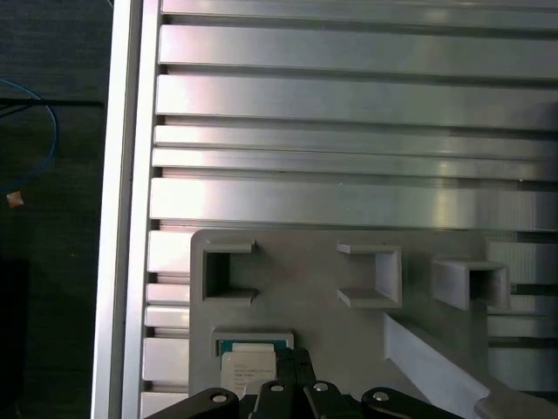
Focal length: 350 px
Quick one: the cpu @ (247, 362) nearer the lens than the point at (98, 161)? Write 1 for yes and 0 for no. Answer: 1
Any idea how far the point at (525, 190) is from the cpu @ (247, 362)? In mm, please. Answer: Around 245 mm, point to point.
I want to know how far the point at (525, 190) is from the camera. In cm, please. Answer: 26.3 cm.
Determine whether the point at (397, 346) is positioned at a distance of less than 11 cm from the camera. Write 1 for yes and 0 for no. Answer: 0
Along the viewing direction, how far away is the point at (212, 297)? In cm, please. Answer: Its depth is about 21.6 cm.
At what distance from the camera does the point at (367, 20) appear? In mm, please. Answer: 266 mm or so.
